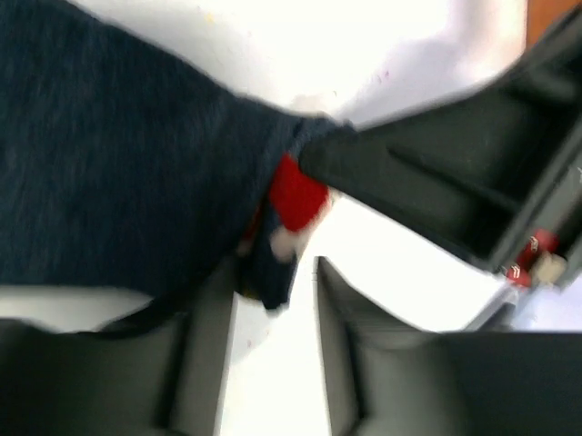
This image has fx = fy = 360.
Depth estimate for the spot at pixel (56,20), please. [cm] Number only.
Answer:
9.0
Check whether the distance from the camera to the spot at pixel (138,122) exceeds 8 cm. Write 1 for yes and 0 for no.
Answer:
1
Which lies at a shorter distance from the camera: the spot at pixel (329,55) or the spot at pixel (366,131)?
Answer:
spot at pixel (366,131)
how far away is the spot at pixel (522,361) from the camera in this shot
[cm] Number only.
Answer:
3.2
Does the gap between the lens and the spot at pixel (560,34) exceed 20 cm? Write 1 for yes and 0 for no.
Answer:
0
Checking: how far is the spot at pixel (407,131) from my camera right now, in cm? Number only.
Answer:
12.8
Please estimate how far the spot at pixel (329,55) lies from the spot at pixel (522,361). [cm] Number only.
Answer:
15.4
